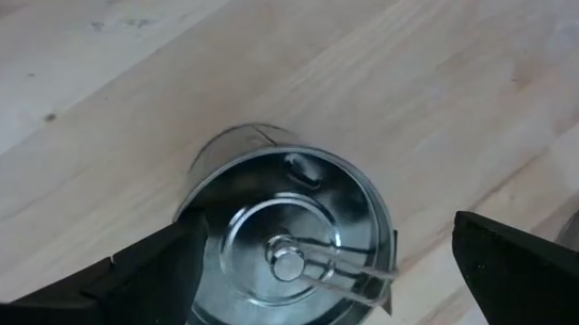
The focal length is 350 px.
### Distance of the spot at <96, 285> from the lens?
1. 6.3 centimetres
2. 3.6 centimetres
1

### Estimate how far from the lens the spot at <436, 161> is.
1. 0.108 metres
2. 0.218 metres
2

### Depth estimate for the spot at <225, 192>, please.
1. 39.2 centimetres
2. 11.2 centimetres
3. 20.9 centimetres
2

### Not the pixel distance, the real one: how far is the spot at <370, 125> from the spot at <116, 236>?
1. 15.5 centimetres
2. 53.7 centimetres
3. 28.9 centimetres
1

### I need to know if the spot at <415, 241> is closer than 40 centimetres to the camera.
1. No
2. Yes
2

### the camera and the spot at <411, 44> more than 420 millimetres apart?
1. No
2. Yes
1

